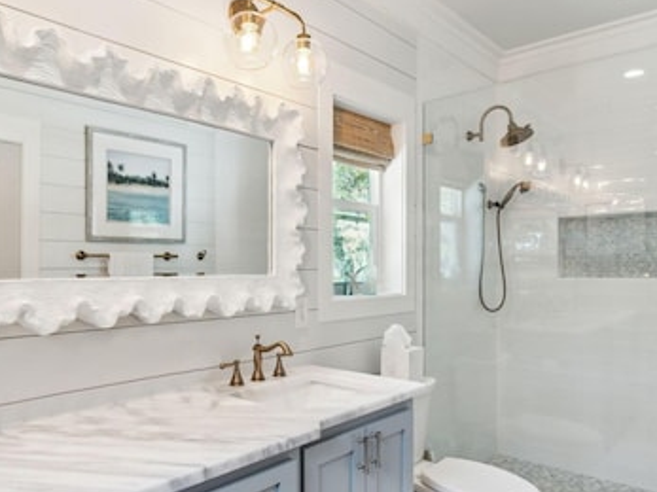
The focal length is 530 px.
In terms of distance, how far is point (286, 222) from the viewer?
1.94 metres

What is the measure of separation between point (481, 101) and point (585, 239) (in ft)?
3.17

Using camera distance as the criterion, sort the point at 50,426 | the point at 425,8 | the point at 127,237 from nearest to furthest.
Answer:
1. the point at 50,426
2. the point at 127,237
3. the point at 425,8

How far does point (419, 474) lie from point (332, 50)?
1.76 meters

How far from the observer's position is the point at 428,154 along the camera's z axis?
2765 millimetres

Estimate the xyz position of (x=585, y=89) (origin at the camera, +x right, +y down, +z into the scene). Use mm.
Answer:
(1399, -849, 2987)

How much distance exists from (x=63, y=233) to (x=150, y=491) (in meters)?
0.73

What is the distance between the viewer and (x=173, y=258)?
1597mm

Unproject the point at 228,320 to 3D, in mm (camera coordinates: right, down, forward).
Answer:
(-342, 255, 1781)

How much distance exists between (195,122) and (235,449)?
3.32 ft

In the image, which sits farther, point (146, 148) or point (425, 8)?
point (425, 8)

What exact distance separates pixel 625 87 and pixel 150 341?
264 centimetres

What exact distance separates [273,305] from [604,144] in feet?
7.07

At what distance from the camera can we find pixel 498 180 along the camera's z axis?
3123 millimetres

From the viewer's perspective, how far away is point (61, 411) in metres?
1.33

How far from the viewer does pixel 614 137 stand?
9.60 feet

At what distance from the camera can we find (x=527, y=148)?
3130mm

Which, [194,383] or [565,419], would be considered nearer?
[194,383]

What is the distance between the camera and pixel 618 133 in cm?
291

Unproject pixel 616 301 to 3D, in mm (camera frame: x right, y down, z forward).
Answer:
(1516, 300, 2867)

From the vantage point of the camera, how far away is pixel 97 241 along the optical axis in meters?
1.42

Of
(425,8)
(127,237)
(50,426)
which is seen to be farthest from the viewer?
(425,8)
